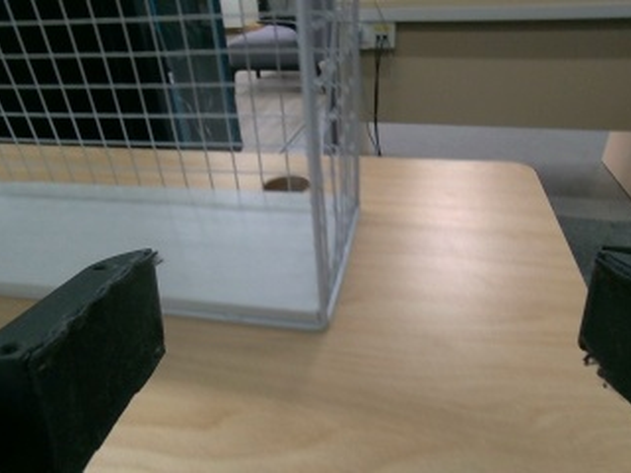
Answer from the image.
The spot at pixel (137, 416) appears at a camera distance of 24.5 cm.
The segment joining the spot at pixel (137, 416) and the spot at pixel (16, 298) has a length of 17.4 cm.
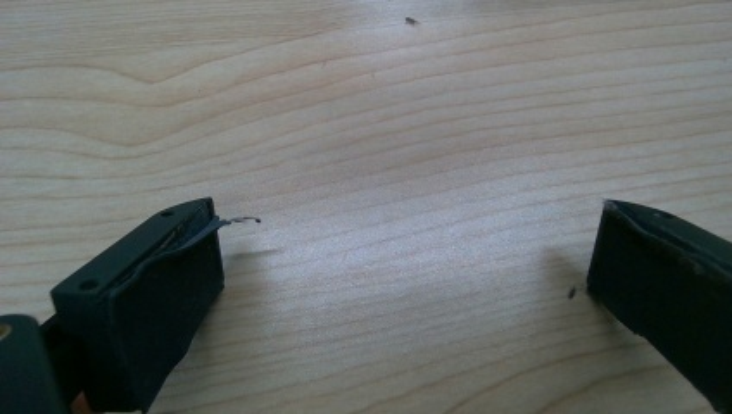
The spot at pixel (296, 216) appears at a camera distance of 12.4 cm.
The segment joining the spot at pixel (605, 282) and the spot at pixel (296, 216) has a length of 8.9 cm.
